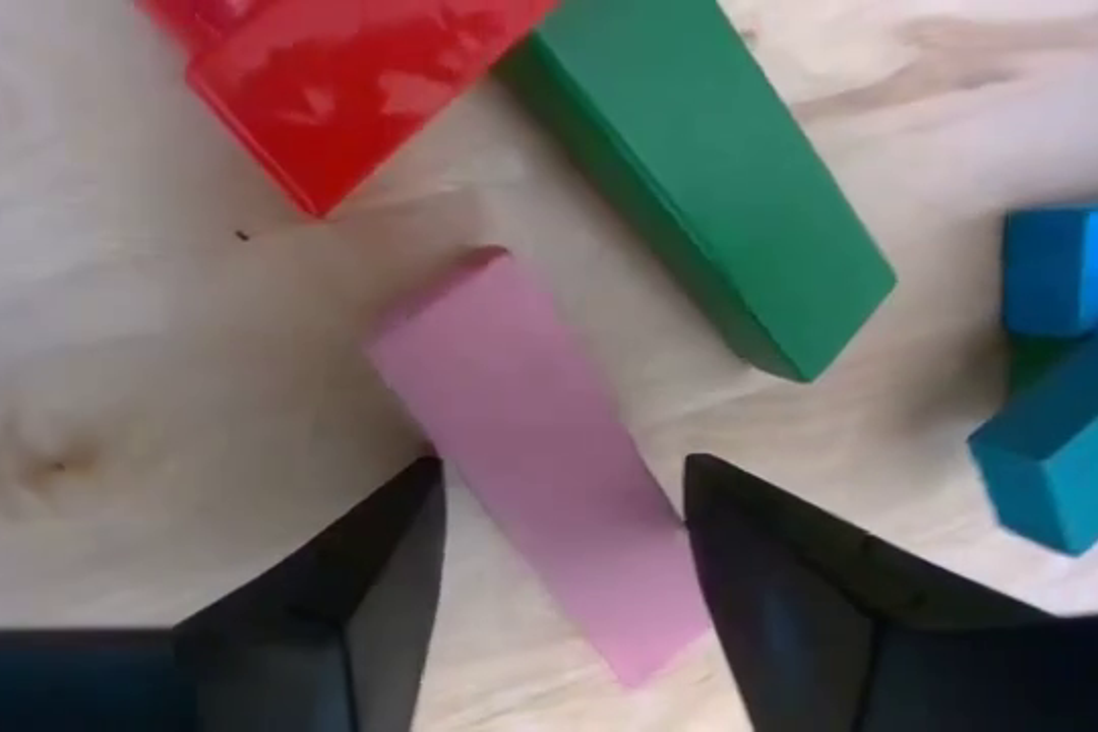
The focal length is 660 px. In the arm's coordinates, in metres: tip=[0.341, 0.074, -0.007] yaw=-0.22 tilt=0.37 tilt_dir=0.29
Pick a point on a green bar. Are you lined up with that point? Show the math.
Green bar: at (690, 179)
Spot straight below the gripper: (556, 480)
Gap right in the image ≈ 0.011 m
Gap up in the image ≈ 0.048 m
Image right, in the arm's axes = (cos(yaw), sin(yaw)) = (cos(-0.22), sin(-0.22)) = (0.976, -0.218)
Image up, in the arm's axes = (-sin(yaw), cos(yaw)) = (0.218, 0.976)
Move = gap right * image right + gap up * image up = 0.011 * (0.976, -0.218) + 0.048 * (0.218, 0.976) = (0.021, 0.044) m
Goal = tip + move = (0.341, 0.074) + (0.021, 0.044) = (0.362, 0.118) m
Distance to move = sqrt(0.021^2 + 0.044^2) = 0.049 m
Lined up (within 0.02 m)? 0.049 >= 0.02, so no
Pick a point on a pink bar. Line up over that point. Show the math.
Pink bar: at (535, 462)
Spot straight below the gripper: (556, 480)
Gap right in the image ≈ -0.008 m
Gap up in the image ≈ 0.007 m
Image right, in the arm's axes = (cos(yaw), sin(yaw)) = (cos(-0.22), sin(-0.22)) = (0.976, -0.218)
Image up, in the arm's axes = (-sin(yaw), cos(yaw)) = (0.218, 0.976)
Move = gap right * image right + gap up * image up = -0.008 * (0.976, -0.218) + 0.007 * (0.218, 0.976) = (-0.006, 0.009) m
Goal = tip + move = (0.341, 0.074) + (-0.006, 0.009) = (0.335, 0.083) m
Distance to move = sqrt((-0.006)^2 + 0.009^2) = 0.011 m
Lined up to begin with (within 0.02 m)? 0.011 < 0.02, so yes
